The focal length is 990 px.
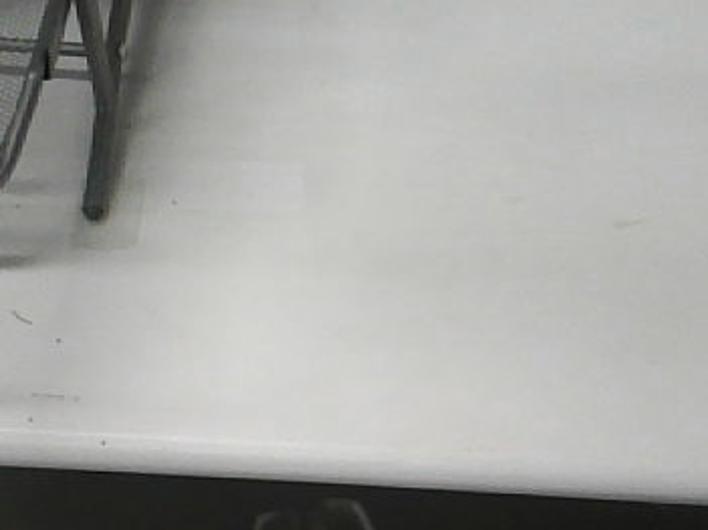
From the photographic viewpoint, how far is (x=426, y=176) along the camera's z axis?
18.63 inches

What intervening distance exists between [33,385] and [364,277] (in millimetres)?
149

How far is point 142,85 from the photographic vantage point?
0.499 metres

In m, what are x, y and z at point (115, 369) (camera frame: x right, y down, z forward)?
(-0.100, 0.044, 0.411)

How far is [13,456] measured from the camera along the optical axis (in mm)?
394

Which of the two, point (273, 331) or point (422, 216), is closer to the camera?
point (273, 331)

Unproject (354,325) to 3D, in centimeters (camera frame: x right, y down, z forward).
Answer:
(0.0, 2.6, 42.7)

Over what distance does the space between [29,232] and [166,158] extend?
0.074 m

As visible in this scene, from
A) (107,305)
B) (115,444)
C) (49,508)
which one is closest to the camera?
(115,444)

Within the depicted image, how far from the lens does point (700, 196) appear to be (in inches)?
18.50

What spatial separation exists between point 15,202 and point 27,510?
0.636 m

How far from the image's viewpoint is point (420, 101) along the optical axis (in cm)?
49.9

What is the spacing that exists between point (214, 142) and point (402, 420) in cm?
17.0

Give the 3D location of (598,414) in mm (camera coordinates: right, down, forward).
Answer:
(99, 61, 407)

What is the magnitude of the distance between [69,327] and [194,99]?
13.9 centimetres

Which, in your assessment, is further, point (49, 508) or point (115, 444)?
point (49, 508)

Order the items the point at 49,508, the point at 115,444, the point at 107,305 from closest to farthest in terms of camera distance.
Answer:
the point at 115,444 → the point at 107,305 → the point at 49,508

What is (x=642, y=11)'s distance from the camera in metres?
0.537

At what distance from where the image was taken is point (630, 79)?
1.671ft

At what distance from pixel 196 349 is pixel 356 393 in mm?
71

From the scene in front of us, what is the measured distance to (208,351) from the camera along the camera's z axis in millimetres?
418

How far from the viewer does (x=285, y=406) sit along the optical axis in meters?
0.405
